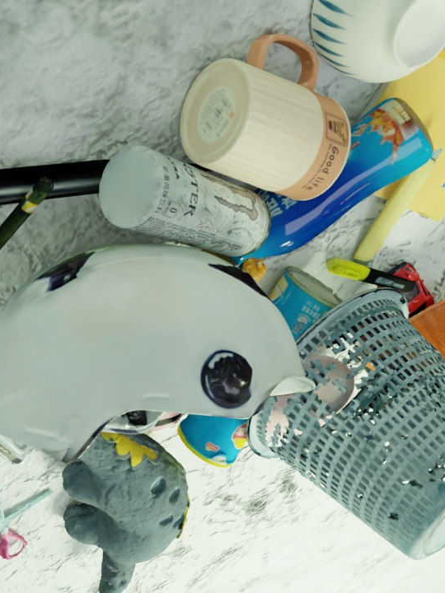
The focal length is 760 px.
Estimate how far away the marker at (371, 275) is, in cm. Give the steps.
Opposite edges: (326, 263), (415, 288)
Physical size across the line of sight ≈ 10.0 cm
Size in pixels = √((415 - 326)² + (288 - 263)²) = 92 px
Depth = focal length × physical size / size in pixels = 760 × 10.0 / 92 = 82.6 cm
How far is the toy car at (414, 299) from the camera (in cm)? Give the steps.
Opposite edges: (399, 263), (423, 310)
Physical size across the line of sight ≈ 6.1 cm
Size in pixels = √((423 - 399)² + (310 - 263)²) = 53 px
Depth = focal length × physical size / size in pixels = 760 × 6.1 / 53 = 87.5 cm
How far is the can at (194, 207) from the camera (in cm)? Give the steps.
Opposite edges: (100, 178), (269, 222)
Physical size across the line of sight ≈ 13.2 cm
Size in pixels = √((269 - 100)² + (222 - 178)²) = 175 px
Depth = focal length × physical size / size in pixels = 760 × 13.2 / 175 = 57.3 cm
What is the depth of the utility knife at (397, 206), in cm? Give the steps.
Opposite edges: (435, 149), (357, 262)
Physical size across the line of sight ≈ 13.7 cm
Size in pixels = √((435 - 357)² + (262 - 149)²) = 137 px
Depth = focal length × physical size / size in pixels = 760 × 13.7 / 137 = 76.0 cm
